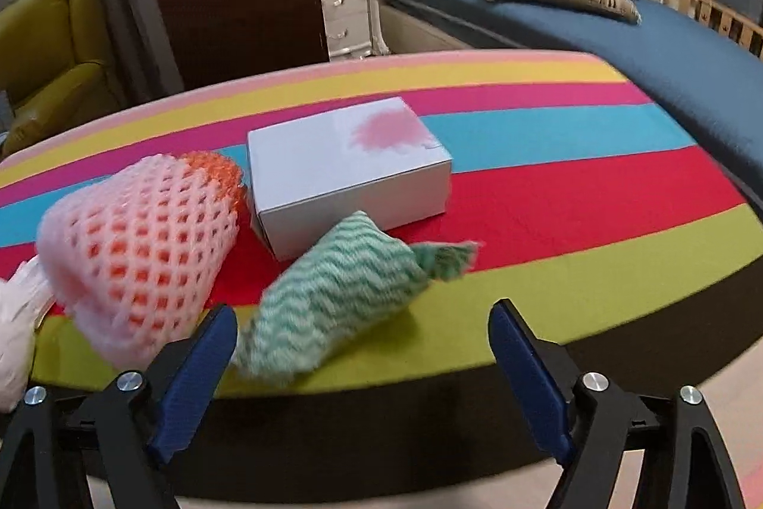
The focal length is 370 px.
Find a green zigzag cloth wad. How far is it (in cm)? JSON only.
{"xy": [334, 297], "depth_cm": 11.7}
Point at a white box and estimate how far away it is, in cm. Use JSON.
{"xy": [349, 169], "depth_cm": 15.6}
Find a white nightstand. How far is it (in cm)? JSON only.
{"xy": [352, 8], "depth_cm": 133.0}
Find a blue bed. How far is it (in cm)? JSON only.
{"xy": [658, 56], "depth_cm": 66.4}
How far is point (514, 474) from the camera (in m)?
0.093
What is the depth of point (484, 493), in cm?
9.0
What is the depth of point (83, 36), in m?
0.964
